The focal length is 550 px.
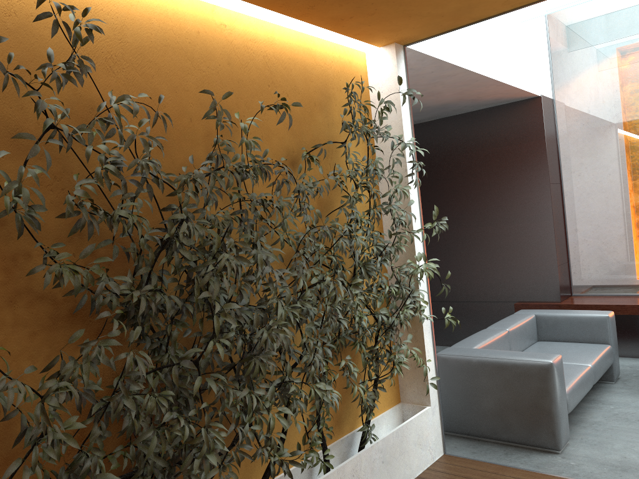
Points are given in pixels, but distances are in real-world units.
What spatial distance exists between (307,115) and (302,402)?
178 cm

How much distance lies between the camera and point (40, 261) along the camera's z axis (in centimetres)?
217

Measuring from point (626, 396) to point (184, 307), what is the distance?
4264mm

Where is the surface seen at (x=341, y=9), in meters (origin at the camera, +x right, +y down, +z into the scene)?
(0.12, -1.33, 3.21)

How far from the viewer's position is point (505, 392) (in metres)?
4.06

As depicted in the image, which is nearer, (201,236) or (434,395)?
(201,236)

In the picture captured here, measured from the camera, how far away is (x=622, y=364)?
580 centimetres

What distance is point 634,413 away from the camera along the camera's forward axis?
4.48 m

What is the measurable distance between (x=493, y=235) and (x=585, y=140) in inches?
60.0

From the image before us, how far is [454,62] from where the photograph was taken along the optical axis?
15.2 ft

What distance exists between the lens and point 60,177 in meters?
2.26

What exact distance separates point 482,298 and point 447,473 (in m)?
3.58

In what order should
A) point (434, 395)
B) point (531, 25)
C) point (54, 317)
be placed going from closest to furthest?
point (54, 317), point (434, 395), point (531, 25)

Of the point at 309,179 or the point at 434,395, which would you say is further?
the point at 434,395

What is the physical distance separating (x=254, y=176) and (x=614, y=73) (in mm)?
5341

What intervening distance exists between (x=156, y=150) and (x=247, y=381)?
3.79ft

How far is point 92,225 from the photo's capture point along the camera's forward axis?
2043mm

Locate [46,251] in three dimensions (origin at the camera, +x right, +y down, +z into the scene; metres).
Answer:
(-1.03, 0.05, 2.08)

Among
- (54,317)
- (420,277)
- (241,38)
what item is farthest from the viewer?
(420,277)

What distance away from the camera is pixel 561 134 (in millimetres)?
6707

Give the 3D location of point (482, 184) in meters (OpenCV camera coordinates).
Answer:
(2.02, -0.68, 6.89)

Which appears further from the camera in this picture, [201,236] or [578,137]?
[578,137]

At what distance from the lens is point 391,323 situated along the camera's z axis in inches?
138
